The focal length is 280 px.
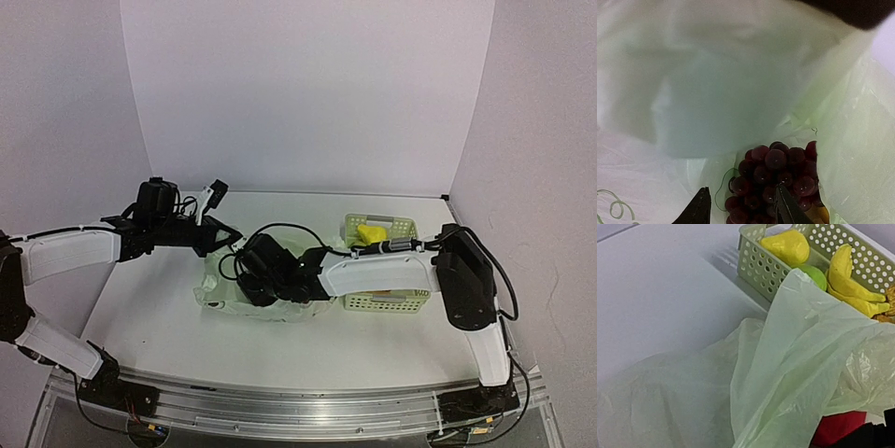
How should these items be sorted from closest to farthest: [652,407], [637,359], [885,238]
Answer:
1. [652,407]
2. [637,359]
3. [885,238]

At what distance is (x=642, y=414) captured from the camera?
0.959 ft

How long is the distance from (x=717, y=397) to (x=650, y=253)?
0.941 ft

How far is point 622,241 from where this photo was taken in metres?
0.47

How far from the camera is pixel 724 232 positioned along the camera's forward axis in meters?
0.53

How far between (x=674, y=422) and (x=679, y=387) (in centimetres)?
4.4

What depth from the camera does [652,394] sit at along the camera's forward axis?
12.17 inches

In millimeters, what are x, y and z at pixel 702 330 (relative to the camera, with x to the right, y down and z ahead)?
(-59, -8, 380)

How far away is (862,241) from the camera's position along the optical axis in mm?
462

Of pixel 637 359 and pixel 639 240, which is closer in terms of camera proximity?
pixel 637 359

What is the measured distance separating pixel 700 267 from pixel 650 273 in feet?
0.28

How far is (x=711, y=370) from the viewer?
0.34m

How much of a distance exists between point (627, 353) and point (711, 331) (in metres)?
0.12

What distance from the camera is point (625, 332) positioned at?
13.96 inches

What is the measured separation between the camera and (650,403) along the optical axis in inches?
11.89

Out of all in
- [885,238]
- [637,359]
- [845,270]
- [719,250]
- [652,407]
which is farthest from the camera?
[885,238]

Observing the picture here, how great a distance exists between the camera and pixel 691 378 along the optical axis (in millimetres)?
331

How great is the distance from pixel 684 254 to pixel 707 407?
11.02 inches

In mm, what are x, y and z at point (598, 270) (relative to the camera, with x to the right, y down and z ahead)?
(-243, -105, 413)

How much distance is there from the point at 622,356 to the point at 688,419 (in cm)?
11.8

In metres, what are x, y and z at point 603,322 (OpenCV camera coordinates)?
(-0.199, -0.018, 0.357)

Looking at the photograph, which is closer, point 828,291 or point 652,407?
point 652,407

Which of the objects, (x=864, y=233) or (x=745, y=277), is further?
(x=864, y=233)
